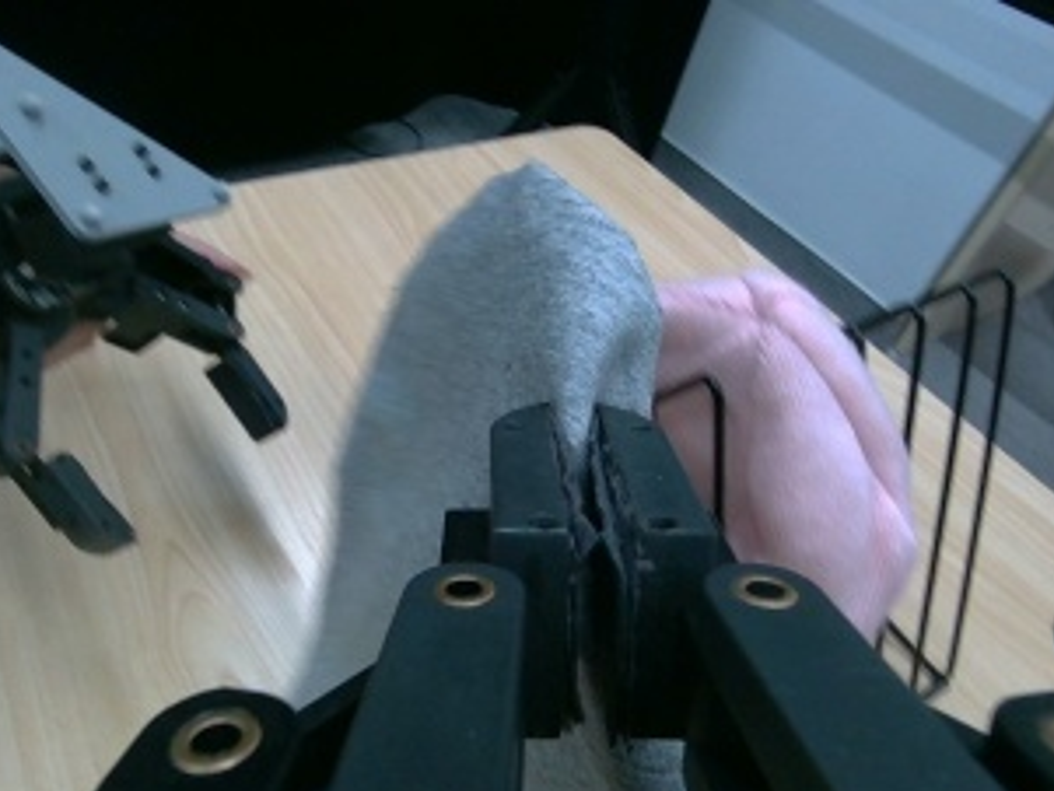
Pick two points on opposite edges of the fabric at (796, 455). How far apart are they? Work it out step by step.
Real size ≈ 11.3 cm
Endpoints: (698, 282), (887, 614)
Size in the image = sqrt((887 - 698)^2 + (614 - 282)^2) = 382 px
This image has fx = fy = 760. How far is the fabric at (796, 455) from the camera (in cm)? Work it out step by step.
Depth = focal length * real size / size in the image = 760 * 11.3 / 382 = 22.5 cm
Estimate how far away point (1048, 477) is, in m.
1.342
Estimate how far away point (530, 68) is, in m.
1.670
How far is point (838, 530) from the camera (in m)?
0.214
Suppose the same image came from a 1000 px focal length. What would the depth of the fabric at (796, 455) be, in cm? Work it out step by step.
Depth = focal length * real size / size in the image = 1000 * 11.3 / 382 = 29.6 cm
